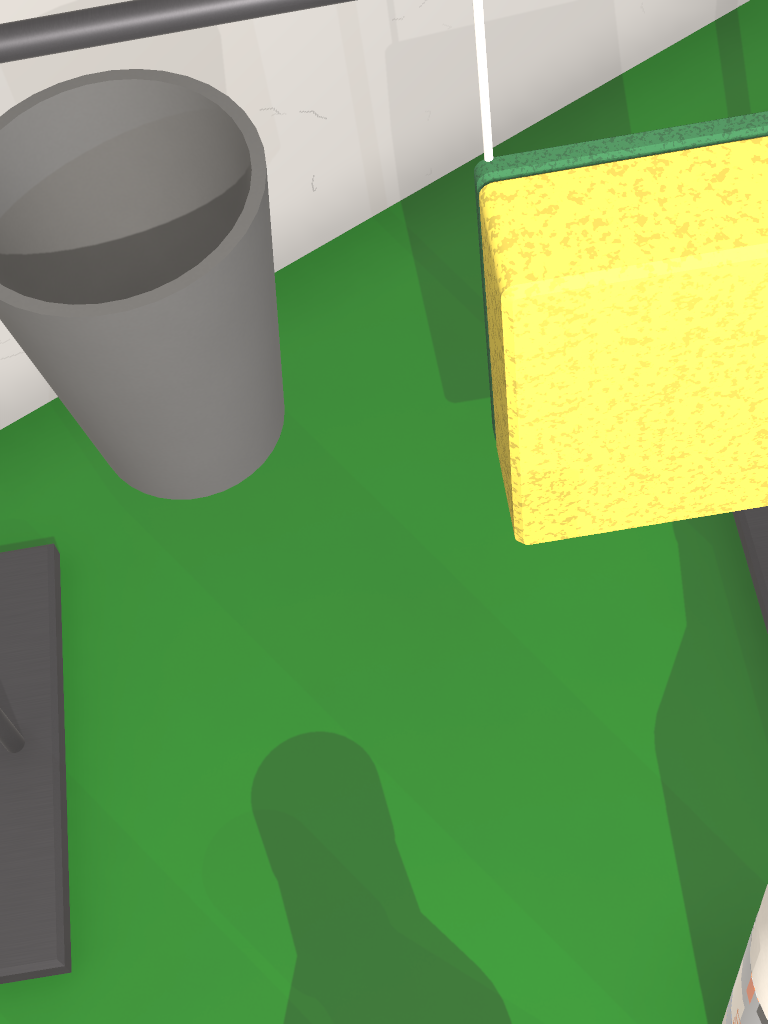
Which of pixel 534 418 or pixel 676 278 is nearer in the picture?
pixel 676 278

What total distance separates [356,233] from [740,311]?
1.171 feet

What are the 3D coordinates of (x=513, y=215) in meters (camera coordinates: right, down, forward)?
(0.027, -0.061, 0.327)

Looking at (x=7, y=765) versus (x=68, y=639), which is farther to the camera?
(x=68, y=639)

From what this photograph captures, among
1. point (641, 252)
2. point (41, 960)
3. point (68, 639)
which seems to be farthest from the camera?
point (68, 639)

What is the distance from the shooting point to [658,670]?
1.815ft

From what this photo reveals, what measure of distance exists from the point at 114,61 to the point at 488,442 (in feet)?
0.644

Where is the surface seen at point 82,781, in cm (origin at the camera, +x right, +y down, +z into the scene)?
(-10.6, 9.5, 55.5)

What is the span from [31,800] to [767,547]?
0.271m

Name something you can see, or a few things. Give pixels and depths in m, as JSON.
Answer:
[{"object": "cup", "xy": [130, 227], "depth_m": 0.363}]

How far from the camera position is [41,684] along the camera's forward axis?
22.16 inches

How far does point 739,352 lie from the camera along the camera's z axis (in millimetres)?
345

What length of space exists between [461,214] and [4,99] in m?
0.216

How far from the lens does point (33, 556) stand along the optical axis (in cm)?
59.1

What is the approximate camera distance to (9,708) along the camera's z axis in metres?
0.559

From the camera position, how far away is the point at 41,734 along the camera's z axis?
0.553 metres

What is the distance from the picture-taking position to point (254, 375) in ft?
1.138

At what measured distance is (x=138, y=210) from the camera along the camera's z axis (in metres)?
0.360
